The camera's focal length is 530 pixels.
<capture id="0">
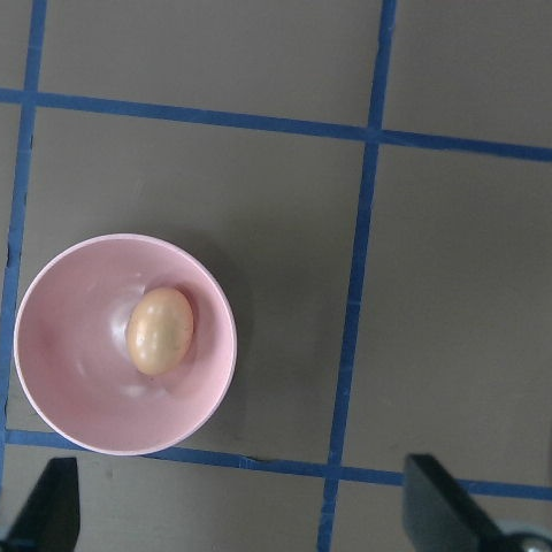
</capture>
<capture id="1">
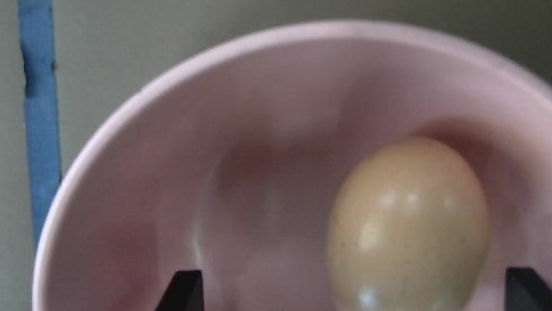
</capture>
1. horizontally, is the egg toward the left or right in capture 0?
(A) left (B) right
A
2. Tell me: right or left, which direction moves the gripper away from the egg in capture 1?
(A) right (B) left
B
